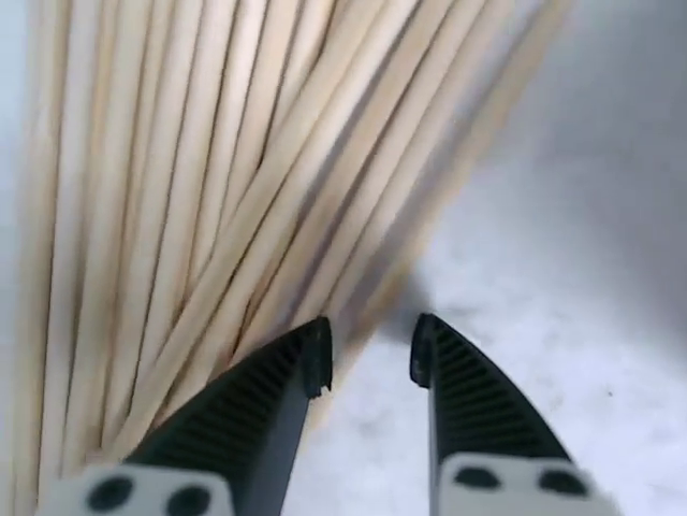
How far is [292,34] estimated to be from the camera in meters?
0.114

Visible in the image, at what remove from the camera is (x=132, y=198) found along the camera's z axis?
129 mm

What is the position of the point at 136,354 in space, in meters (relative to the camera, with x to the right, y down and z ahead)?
(-0.059, 0.030, 0.143)

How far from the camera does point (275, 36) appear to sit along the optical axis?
11.3cm

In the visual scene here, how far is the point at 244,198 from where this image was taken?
0.125 metres

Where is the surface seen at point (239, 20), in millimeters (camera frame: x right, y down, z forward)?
(-22, -52, 112)

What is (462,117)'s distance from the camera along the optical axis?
0.118 meters

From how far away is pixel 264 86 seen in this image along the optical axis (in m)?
0.117

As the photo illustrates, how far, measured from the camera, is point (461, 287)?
132 millimetres

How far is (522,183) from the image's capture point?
0.396 feet

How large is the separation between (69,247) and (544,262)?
0.127m

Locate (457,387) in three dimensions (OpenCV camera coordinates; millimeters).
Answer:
(25, 28, 100)

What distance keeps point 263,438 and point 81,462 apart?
0.100 meters

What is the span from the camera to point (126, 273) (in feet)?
0.446

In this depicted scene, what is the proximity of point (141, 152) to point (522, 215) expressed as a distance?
9.8 cm

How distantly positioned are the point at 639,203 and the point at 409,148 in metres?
0.057

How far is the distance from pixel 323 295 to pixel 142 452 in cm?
6.2
